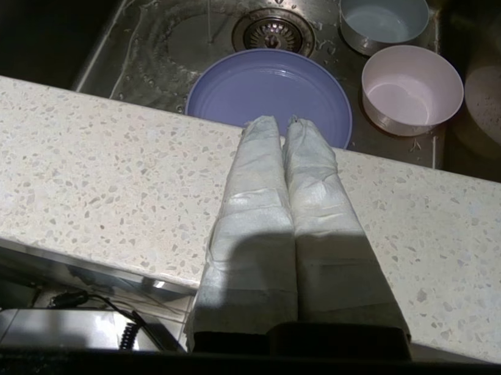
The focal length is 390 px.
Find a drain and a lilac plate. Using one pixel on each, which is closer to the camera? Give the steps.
Drain: pixel (271, 28), depth ≈ 57.0 cm
Lilac plate: pixel (263, 81), depth ≈ 51.5 cm
Compare the depths: 51.5 < 57.0
Closer: lilac plate
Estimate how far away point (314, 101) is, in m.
0.502
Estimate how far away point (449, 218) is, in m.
0.218
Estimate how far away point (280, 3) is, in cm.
59.1
